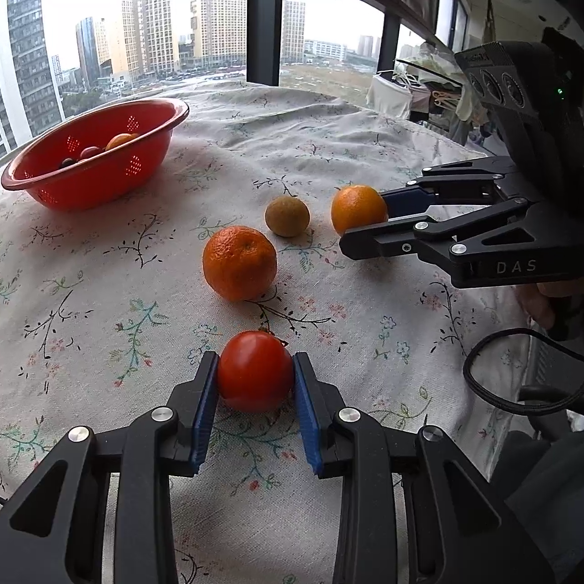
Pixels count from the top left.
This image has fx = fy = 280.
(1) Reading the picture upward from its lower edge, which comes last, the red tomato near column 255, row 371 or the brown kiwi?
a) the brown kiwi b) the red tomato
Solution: a
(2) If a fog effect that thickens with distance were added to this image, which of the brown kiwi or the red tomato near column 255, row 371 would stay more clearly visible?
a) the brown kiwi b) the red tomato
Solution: b
